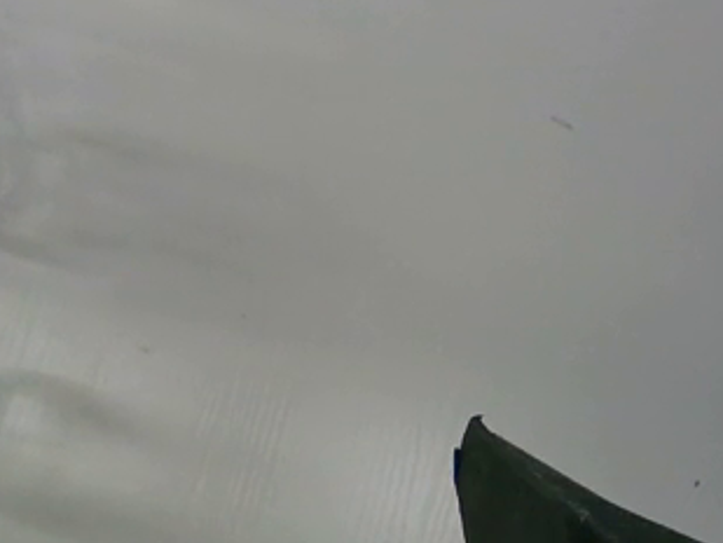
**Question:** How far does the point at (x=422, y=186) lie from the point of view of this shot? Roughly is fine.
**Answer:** 53 cm

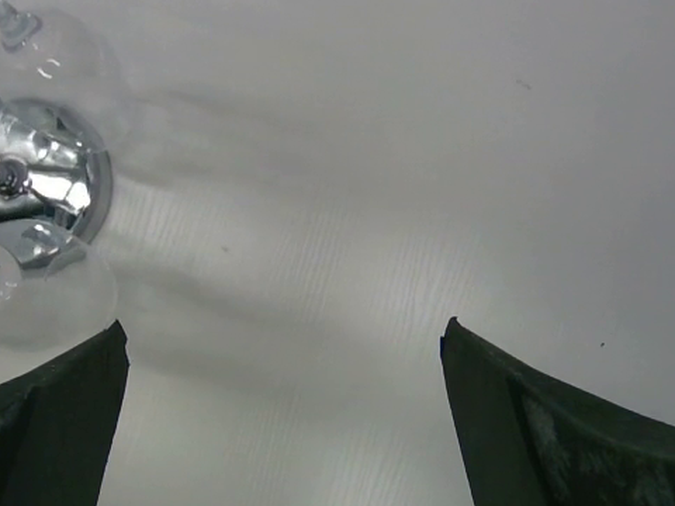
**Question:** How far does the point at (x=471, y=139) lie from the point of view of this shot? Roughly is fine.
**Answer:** 44 cm

